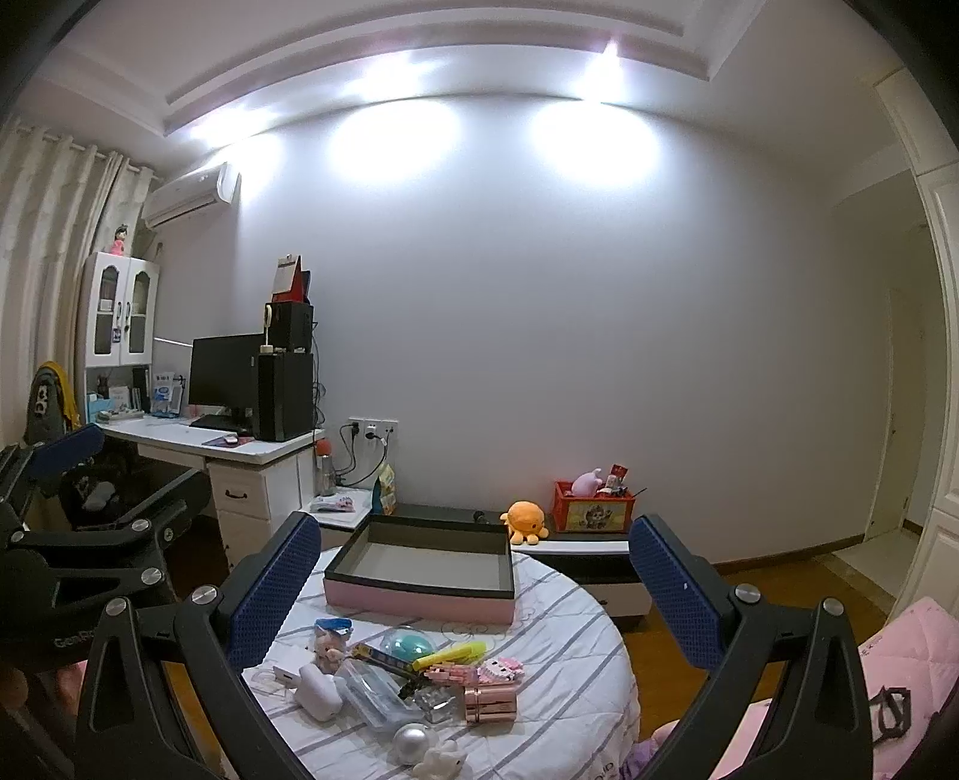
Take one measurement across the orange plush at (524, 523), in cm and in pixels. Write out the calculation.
Real span ≈ 17.8 cm
Edge pixels: (516, 502), (533, 544)
Apparent span = √((533 − 516)² + (544 − 502)²) = 45 px
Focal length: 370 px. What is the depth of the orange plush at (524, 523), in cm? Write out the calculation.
Depth = focal length × real span ÷ apparent span = 370 × 17.8 ÷ 45 = 146.4 cm
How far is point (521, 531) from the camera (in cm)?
137.6
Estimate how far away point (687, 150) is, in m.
1.40
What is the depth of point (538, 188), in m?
1.50
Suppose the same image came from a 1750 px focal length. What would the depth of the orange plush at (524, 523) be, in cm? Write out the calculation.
Depth = focal length × real span ÷ apparent span = 1750 × 17.8 ÷ 45 = 692.2 cm
